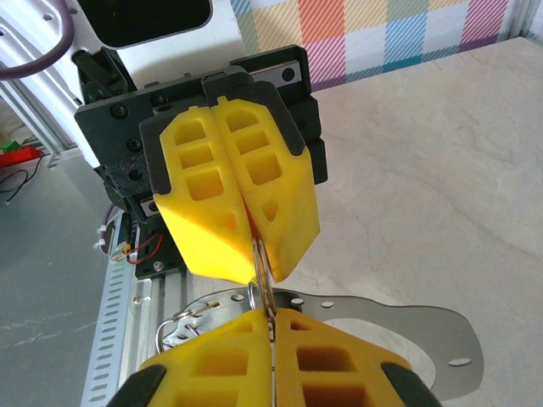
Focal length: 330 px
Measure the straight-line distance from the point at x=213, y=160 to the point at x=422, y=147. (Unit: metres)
Close to 0.49 metres.
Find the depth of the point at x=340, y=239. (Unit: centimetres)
43 centimetres, roughly.
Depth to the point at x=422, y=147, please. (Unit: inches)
Around 20 inches.
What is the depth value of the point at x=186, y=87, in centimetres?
Around 13 centimetres.
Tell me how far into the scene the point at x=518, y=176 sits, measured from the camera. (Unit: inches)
About 17 inches from the camera.
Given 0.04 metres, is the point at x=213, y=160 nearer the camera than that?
no
